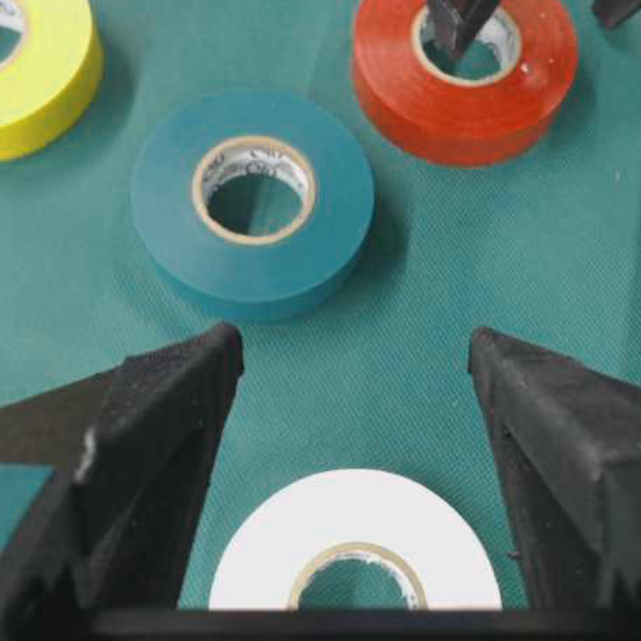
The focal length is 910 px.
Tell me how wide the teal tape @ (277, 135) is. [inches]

2.9 inches

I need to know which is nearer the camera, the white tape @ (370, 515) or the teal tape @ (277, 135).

The white tape

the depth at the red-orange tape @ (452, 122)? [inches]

11.2 inches

